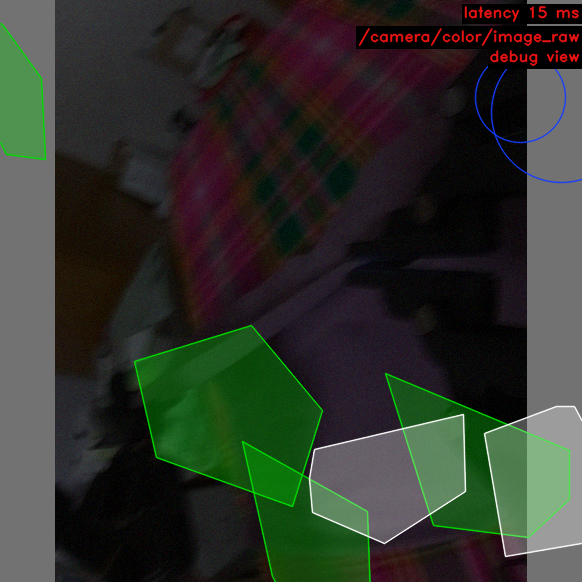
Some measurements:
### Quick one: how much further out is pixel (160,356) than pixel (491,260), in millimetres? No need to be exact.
473

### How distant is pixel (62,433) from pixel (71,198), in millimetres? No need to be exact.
1031

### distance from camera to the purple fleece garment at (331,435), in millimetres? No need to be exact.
250

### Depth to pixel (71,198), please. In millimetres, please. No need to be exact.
994

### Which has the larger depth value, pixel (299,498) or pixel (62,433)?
pixel (62,433)

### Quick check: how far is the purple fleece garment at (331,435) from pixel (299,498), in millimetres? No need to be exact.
68

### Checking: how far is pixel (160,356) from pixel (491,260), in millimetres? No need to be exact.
635

